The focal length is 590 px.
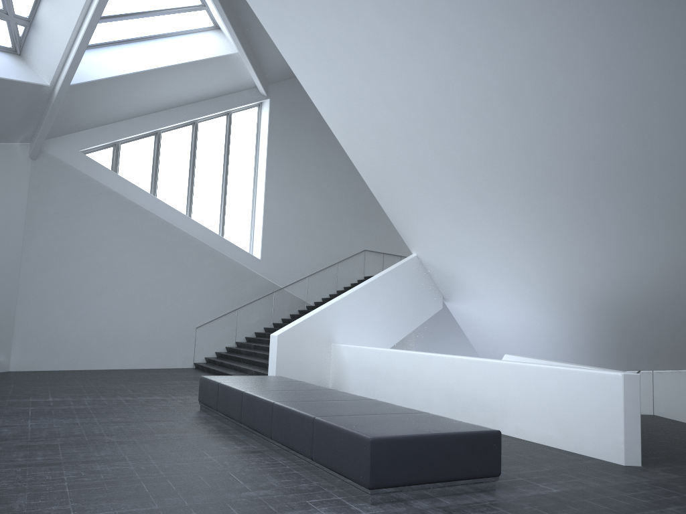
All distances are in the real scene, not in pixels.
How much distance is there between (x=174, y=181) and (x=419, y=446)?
52.1 feet

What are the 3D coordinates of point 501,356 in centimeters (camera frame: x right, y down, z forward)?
(511, 321, 1915)

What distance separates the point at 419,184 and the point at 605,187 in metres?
5.26

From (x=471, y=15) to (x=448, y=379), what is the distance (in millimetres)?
5803

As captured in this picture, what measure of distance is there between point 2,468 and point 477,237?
1028cm

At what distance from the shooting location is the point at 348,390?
43.9 ft

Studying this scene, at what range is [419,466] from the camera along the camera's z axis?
210 inches

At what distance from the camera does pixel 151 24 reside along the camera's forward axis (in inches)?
650

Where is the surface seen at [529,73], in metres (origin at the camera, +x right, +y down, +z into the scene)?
(2.55, -2.51, 8.11)

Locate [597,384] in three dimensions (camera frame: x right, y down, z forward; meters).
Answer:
(3.23, 1.62, 7.54)

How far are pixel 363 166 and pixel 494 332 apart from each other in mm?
6638

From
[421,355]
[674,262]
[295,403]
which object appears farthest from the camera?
[421,355]

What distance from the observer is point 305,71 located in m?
13.4

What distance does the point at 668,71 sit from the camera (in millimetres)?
6480

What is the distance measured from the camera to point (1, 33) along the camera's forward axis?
43.6 feet

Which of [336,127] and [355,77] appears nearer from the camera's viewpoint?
[355,77]

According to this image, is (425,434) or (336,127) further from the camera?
(336,127)

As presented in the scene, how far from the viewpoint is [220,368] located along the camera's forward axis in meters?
17.0

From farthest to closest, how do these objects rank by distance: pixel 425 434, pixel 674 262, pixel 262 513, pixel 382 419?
pixel 674 262
pixel 382 419
pixel 425 434
pixel 262 513

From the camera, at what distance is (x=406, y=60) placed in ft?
33.0

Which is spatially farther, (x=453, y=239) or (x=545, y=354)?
(x=545, y=354)

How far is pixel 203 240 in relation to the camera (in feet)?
63.3

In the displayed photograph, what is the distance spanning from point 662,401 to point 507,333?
5.50 m
